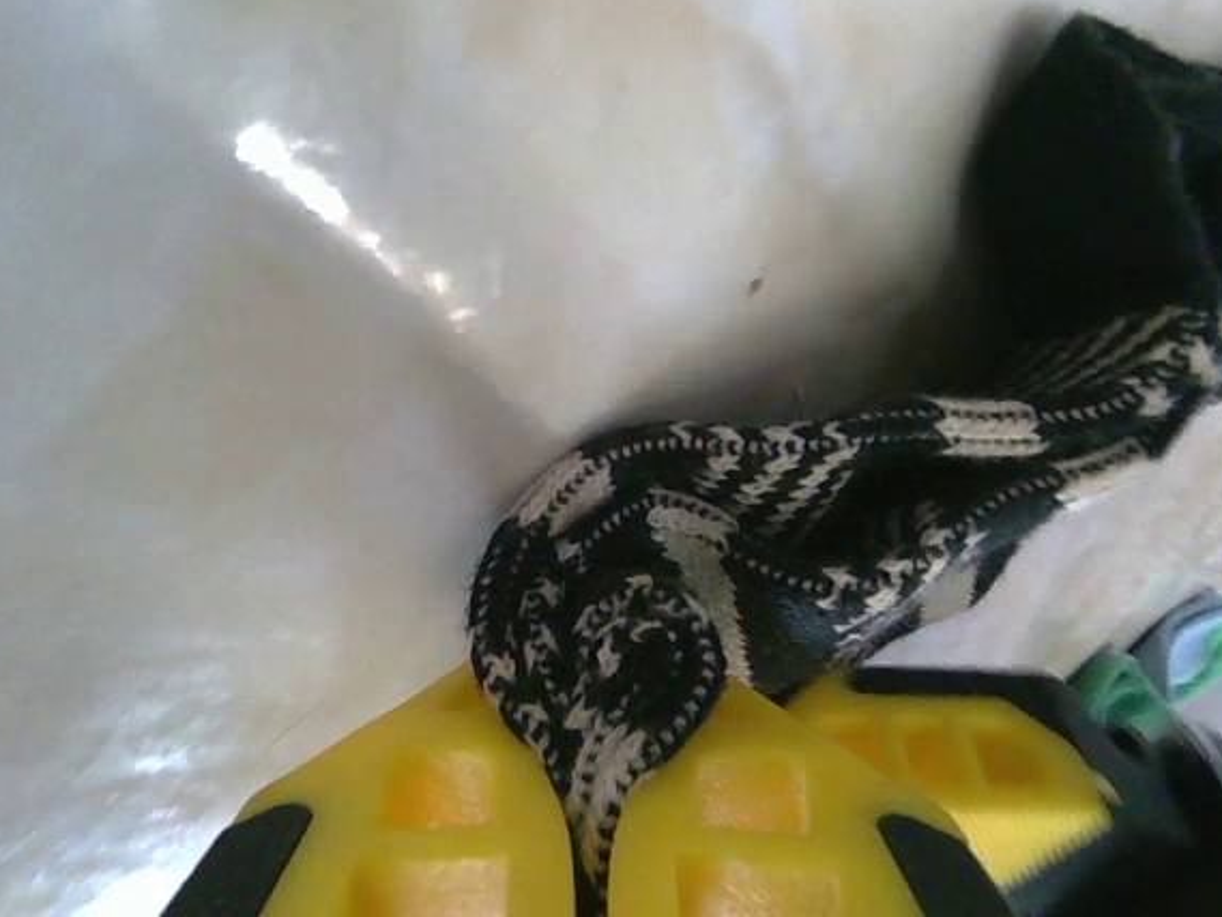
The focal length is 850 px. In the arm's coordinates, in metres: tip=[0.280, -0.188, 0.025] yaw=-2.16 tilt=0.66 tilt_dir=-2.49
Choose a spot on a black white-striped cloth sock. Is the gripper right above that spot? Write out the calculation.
Black white-striped cloth sock: pixel (681, 557)
Spot straight below the gripper: (530, 640)
Error right in the picture ~ 0.011 m
Error up in the picture ~ 0.020 m
Picture right, in the arm's axes = (cos(yaw), sin(yaw)) = (cos(-2.16), sin(-2.16)) = (-0.556, -0.831)
Picture up, in the arm's axes = (-sin(yaw), cos(yaw)) = (0.831, -0.556)
Move = error right * picture right + error up * picture up = 0.011 * (-0.556, -0.831) + 0.020 * (0.831, -0.556) = (0.011, -0.020) m
Target = tip + move = (0.280, -0.188) + (0.011, -0.020) = (0.291, -0.208) m
Distance to move = sqrt(0.011**2 + (-0.020)**2) = 0.023 m
Lined up (within 0.02 m)? 0.023 >= 0.02, so no
